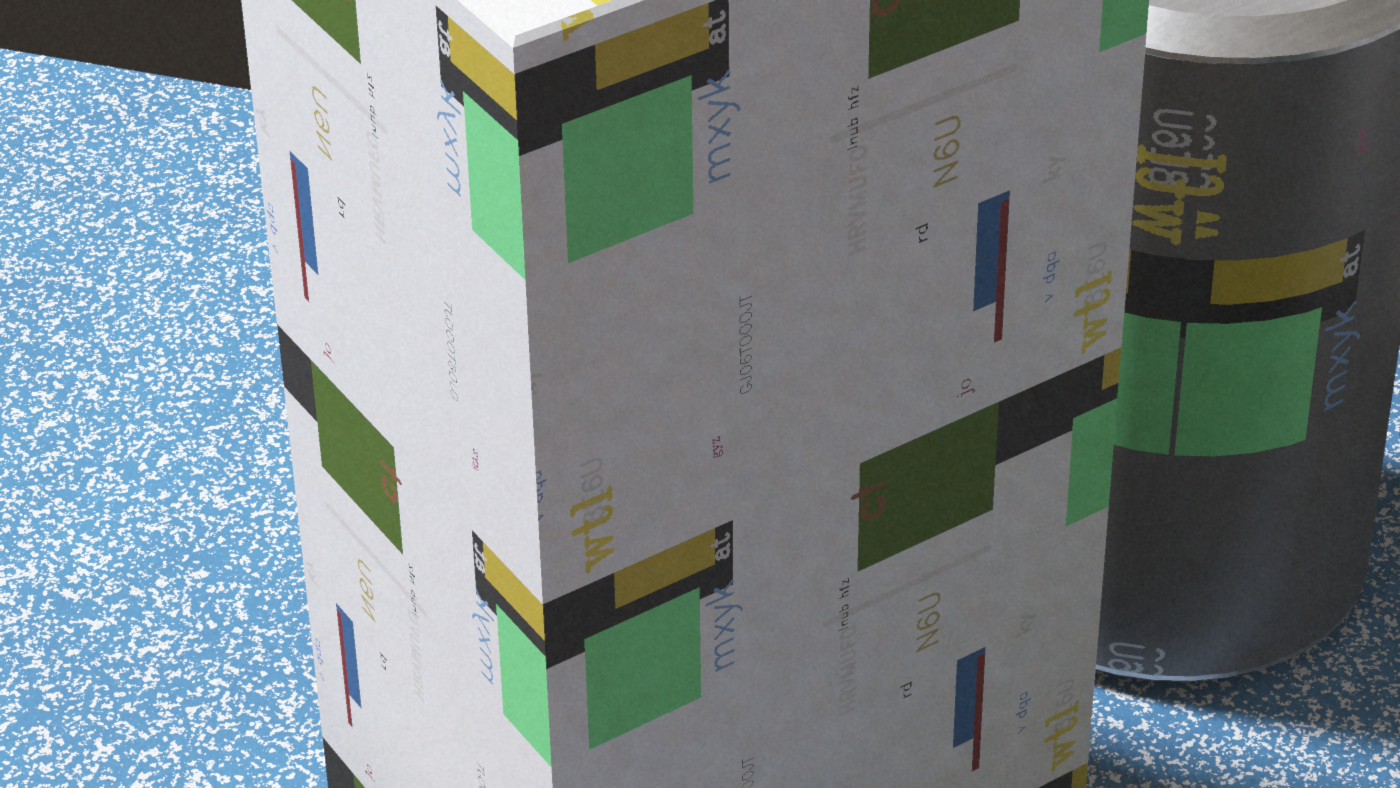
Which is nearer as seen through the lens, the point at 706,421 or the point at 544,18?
the point at 544,18

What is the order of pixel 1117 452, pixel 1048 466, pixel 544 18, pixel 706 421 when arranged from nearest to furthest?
pixel 544 18, pixel 706 421, pixel 1048 466, pixel 1117 452

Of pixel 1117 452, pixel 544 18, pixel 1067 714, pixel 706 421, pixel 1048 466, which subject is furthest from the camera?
pixel 1117 452

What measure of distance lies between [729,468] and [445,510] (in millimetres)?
36

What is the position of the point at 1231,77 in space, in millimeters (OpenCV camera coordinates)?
(71, -42, 470)

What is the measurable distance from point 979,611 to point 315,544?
0.290ft

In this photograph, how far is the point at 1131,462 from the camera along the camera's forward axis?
0.51 meters

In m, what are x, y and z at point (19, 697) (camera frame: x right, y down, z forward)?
(-0.106, 0.047, 0.545)

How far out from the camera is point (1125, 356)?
19.78 inches

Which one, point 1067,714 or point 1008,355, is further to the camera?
point 1067,714

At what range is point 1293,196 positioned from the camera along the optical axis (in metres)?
0.48

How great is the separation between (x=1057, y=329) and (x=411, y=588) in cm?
8.7

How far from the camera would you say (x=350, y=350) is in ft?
1.40

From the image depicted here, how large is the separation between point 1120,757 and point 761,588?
0.12 meters

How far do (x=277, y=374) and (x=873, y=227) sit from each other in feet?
0.74

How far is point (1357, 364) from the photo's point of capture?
51.1 centimetres

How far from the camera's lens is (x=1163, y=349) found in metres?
0.50

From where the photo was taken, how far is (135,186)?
0.65 m

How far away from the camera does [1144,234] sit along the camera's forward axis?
0.49 meters

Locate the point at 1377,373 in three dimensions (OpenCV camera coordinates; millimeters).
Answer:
(100, -3, 518)

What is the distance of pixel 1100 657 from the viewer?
1.769 ft

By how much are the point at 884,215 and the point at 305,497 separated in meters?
0.10
